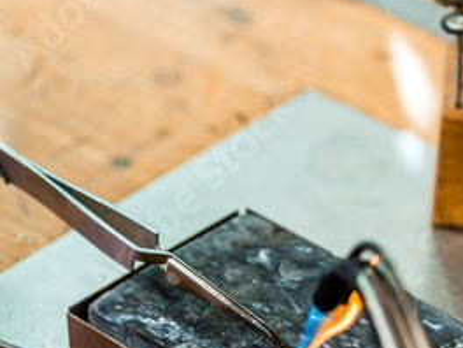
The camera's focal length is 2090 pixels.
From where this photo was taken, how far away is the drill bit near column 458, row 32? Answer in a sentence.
Seen from the camera, the drill bit near column 458, row 32 lies at a depth of 72.6 centimeters.
